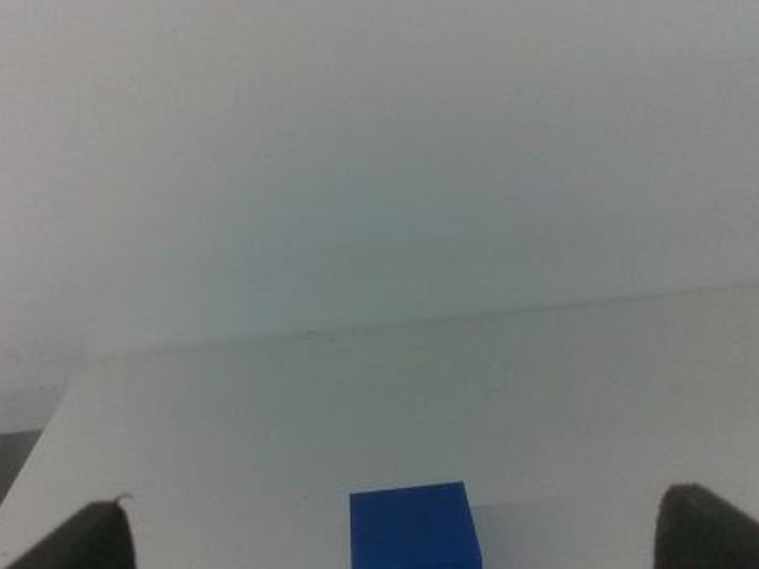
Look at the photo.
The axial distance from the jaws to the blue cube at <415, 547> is 173 mm.
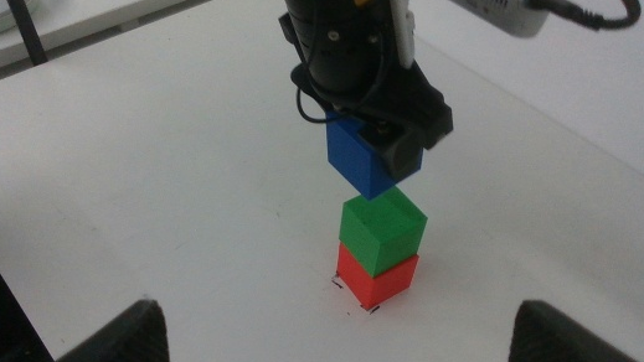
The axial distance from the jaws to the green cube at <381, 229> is 304 mm.
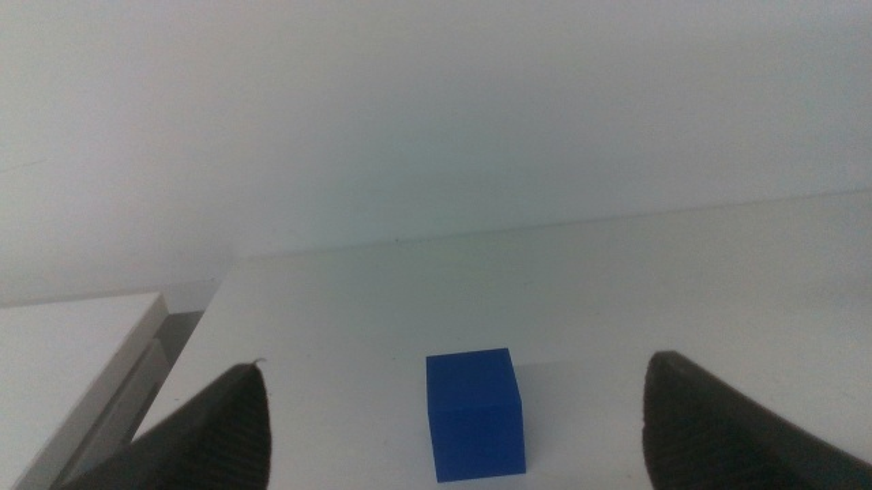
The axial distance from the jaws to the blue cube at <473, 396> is 172 mm.
